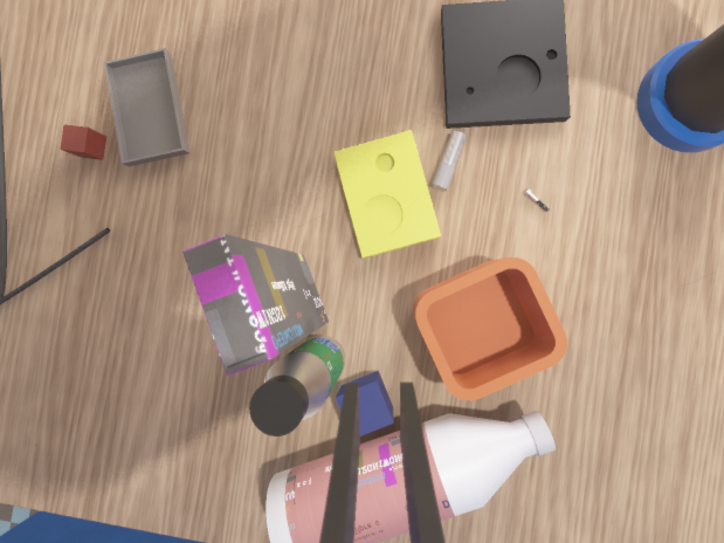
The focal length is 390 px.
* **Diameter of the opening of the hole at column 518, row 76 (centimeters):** 3.8
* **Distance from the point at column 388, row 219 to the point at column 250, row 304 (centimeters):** 17.7
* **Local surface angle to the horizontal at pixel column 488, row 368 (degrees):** 88
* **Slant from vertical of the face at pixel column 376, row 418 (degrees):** 90
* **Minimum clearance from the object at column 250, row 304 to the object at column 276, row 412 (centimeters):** 0.7
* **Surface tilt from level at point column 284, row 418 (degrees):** 0
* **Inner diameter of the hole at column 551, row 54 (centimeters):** 0.9
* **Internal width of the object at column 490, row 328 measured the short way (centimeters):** 7.0
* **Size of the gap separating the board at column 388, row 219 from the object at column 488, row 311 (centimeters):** 3.6
